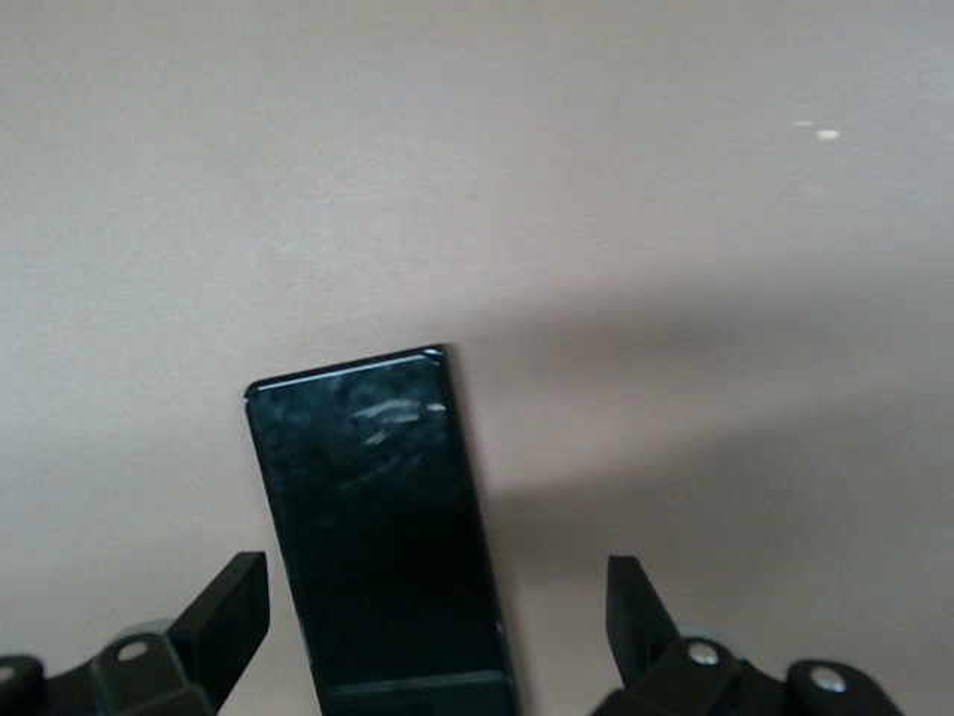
(1) Is the gripper more to the left than the small black phone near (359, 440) is? (Y/N)
Solution: N
(2) Along the gripper's forward direction, how far do the fingertips have left to the small black phone? Reply in plain English.
Solution: About 3.9 centimeters, forward only.
